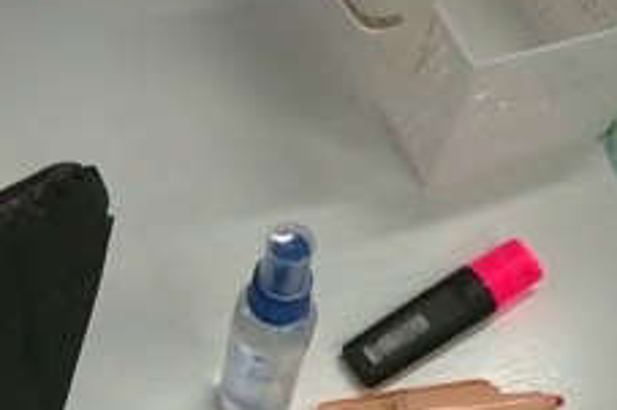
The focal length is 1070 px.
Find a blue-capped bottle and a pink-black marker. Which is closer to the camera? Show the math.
Blue-capped bottle: at (273, 310), depth ≈ 37.9 cm
Pink-black marker: at (425, 324), depth ≈ 48.3 cm
Comparison: 37.9 < 48.3
Answer: blue-capped bottle
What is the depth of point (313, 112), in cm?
56.4
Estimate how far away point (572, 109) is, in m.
0.557
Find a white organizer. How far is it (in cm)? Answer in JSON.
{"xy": [520, 63], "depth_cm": 49.2}
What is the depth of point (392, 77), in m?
0.524
